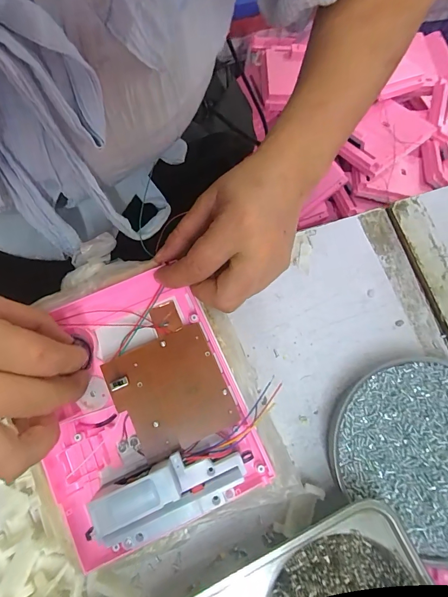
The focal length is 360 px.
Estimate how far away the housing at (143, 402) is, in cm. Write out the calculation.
Edge pixels: (89, 294), (183, 527)
True span ≈ 16.5 cm
Apparent span = √((183 - 89)² + (527 - 294)²) = 251 px
Depth = focal length · true span / apparent span = 360 · 16.5 / 251 = 23.7 cm
